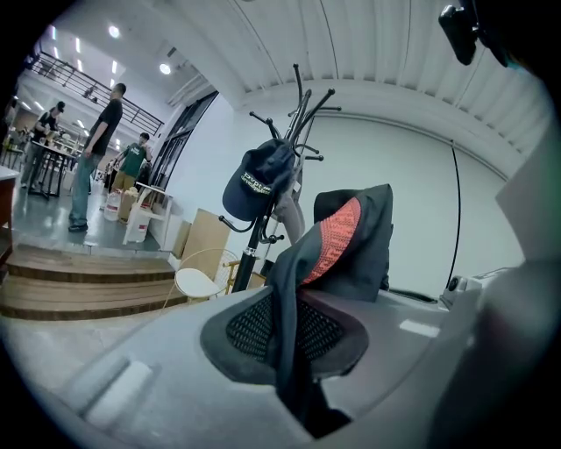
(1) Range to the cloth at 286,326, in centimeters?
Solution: Roughly 7.9 cm.
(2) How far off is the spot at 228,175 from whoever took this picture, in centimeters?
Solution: Roughly 143.9 cm.
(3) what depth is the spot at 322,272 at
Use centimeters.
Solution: Roughly 8.8 cm.
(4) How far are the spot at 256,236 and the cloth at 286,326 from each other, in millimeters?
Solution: Roughly 357 mm.
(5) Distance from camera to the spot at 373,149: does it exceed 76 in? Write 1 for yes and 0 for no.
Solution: 0
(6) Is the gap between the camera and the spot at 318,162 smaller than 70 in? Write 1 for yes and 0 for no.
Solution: 1
